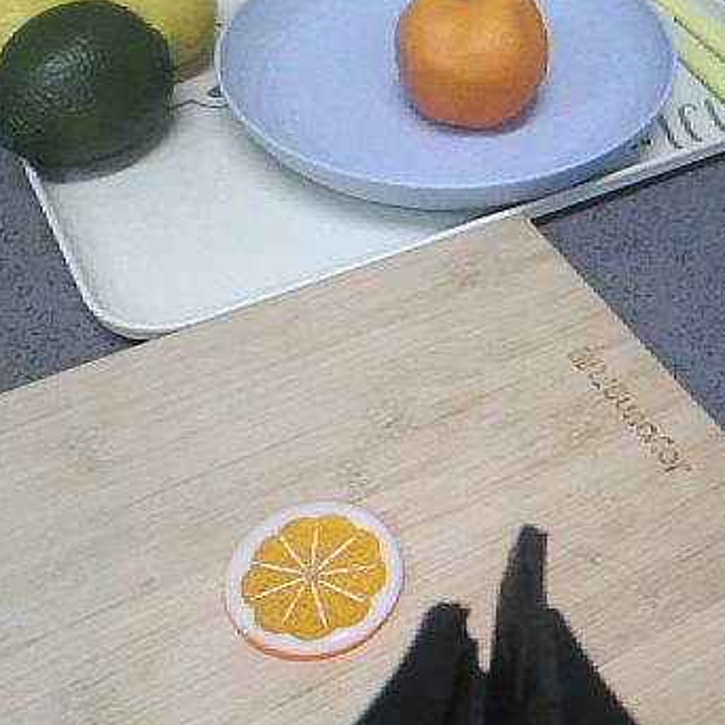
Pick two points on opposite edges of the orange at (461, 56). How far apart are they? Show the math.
Physical span ≈ 7.1 cm
Opposite edges: (397, 56), (547, 56)
Apparent span = 547 - 397 = 150 px
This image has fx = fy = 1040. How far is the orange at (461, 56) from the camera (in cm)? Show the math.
Distance = focal length * physical span / apparent span = 1040 * 7.1 / 150 = 49.2 cm
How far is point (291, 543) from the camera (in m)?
0.346
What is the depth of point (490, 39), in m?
0.473
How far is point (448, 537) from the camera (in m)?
0.354
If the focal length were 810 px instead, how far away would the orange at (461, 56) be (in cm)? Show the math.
Distance = focal length * physical span / apparent span = 810 * 7.1 / 150 = 38.3 cm
